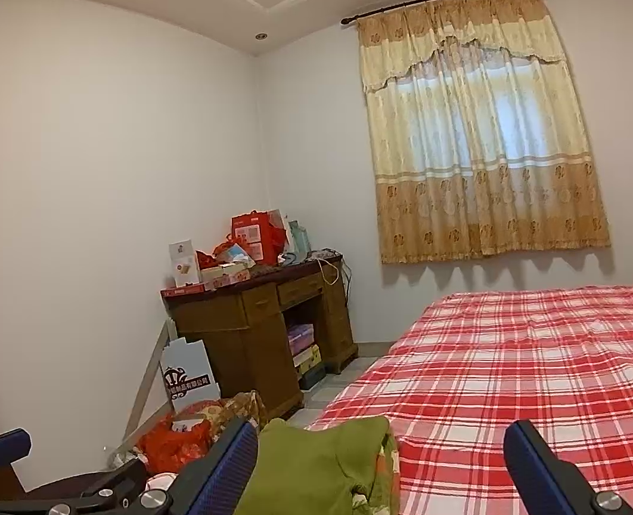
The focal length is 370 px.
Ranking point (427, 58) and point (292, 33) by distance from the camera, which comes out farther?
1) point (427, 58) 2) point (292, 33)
2) point (292, 33)
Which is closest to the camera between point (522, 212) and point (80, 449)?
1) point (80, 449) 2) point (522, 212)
1) point (80, 449)
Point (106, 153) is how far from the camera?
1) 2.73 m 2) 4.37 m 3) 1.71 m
3) 1.71 m
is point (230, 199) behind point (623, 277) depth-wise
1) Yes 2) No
1) Yes
